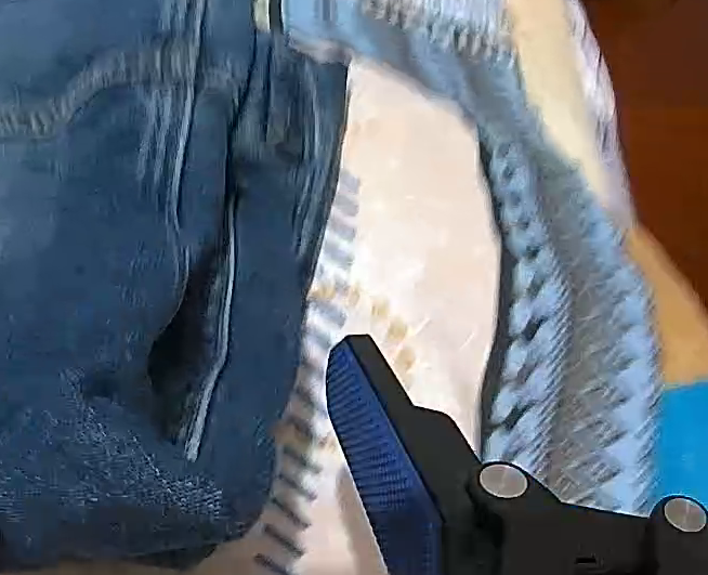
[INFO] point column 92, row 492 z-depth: 5.1 inches.
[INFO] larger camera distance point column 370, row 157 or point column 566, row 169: Point column 566, row 169.
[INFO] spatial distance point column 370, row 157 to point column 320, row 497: 4.9 inches.
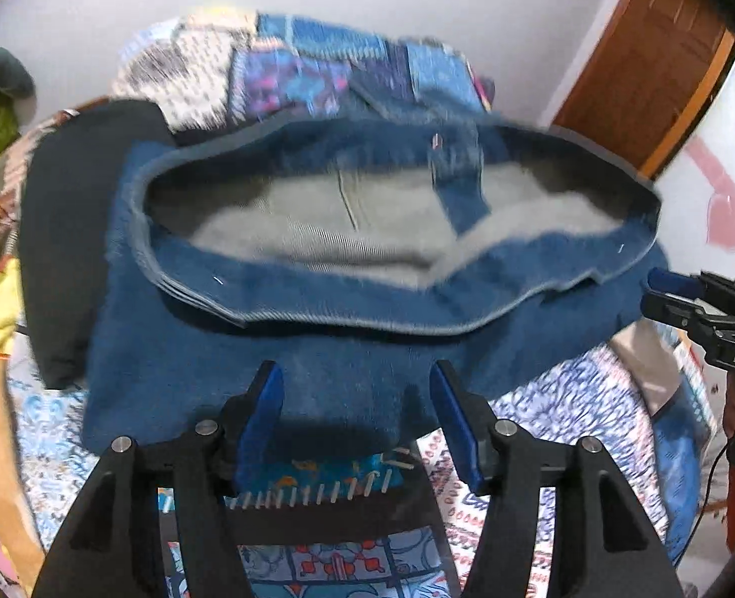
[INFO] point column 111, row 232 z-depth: 5.3 inches.
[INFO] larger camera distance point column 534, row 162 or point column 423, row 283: Point column 534, row 162.
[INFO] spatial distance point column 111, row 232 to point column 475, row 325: 8.4 inches.
